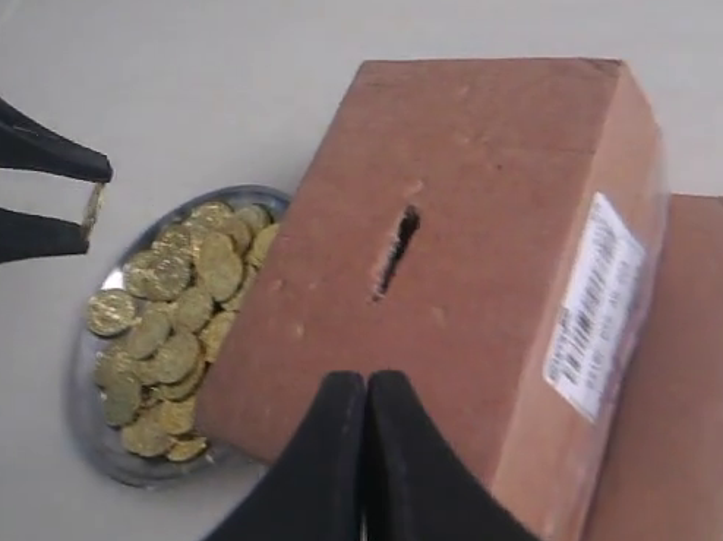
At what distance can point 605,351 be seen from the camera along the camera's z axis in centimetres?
28.1

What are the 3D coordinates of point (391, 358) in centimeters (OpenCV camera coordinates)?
(1.1, 3.2, 26.8)

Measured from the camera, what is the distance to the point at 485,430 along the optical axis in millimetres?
239

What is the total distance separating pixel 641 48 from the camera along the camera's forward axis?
0.416 meters

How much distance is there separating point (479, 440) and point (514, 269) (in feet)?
0.204

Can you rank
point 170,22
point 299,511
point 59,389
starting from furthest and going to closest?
point 170,22 → point 59,389 → point 299,511

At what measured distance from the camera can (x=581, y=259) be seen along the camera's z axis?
0.862ft

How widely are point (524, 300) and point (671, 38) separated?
9.62 inches

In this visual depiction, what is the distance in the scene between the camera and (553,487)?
0.257m

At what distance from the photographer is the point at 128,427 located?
0.457 meters

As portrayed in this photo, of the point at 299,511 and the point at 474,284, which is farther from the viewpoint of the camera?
the point at 474,284

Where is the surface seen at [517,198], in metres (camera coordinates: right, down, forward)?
(0.060, -0.028, 0.275)

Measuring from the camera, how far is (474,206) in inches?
11.09

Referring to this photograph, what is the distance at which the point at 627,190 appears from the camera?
0.286 metres

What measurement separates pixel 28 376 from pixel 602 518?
410 millimetres

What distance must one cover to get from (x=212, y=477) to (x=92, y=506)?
89 mm

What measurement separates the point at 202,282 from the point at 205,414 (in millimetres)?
199

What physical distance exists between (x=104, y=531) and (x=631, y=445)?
30.0cm

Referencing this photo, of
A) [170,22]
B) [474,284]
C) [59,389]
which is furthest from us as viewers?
[170,22]

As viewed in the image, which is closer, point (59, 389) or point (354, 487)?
point (354, 487)

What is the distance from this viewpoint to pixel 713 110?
1.234 ft

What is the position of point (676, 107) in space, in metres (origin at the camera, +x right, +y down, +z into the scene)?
(0.170, -0.088, 0.387)
